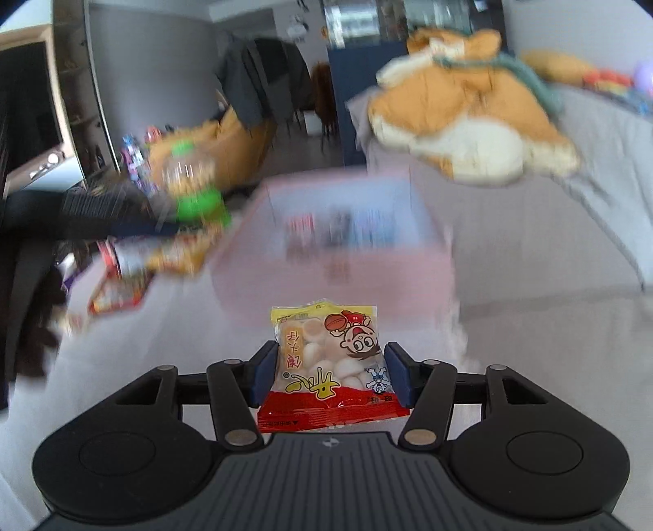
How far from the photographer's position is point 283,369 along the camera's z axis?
11.8cm

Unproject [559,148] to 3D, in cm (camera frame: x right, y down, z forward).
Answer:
(62.9, -35.1, 60.9)

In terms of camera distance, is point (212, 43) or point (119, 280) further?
point (212, 43)

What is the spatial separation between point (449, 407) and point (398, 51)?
1.579 m

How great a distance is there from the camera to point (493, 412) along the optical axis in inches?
2.37

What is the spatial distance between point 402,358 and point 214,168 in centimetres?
39.6

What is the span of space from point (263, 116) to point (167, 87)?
265.7cm

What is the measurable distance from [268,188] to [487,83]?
906 millimetres

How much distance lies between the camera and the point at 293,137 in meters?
3.468

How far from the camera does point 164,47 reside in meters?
2.505

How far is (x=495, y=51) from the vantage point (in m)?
0.751

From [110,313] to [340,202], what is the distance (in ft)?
1.082

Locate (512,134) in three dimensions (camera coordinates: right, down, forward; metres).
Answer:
(0.448, -0.350, 0.596)

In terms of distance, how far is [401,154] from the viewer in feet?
2.959

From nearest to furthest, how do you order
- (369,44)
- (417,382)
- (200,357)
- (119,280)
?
(417,382)
(200,357)
(119,280)
(369,44)

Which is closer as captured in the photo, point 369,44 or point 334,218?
point 334,218

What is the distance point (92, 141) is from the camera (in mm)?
1751

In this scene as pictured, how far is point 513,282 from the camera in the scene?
1.272 ft

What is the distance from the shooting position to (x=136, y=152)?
8.057 ft

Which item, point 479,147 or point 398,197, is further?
point 479,147

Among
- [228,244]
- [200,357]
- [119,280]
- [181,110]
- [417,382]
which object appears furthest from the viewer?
[181,110]

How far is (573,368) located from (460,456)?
0.309m

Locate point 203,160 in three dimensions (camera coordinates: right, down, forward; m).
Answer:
(-0.181, -0.164, 0.382)
